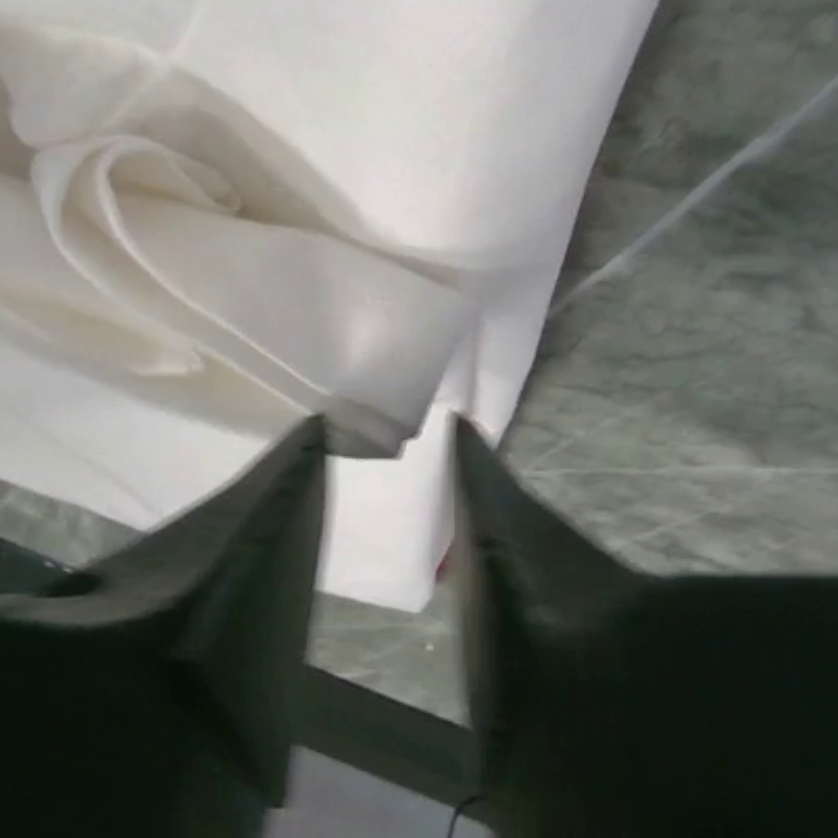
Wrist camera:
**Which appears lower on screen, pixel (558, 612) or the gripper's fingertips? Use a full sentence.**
Pixel (558, 612) is lower in the image.

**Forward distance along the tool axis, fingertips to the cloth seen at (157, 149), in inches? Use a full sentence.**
The axial distance from the jaws to the cloth seen at (157, 149) is 1.8 in.

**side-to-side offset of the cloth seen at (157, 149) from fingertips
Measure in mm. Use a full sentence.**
With respect to the gripper tips, the lateral displacement of the cloth seen at (157, 149) is 44 mm left.

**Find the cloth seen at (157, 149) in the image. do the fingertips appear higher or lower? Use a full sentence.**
In the image, the fingertips appear lower than the cloth seen at (157, 149).

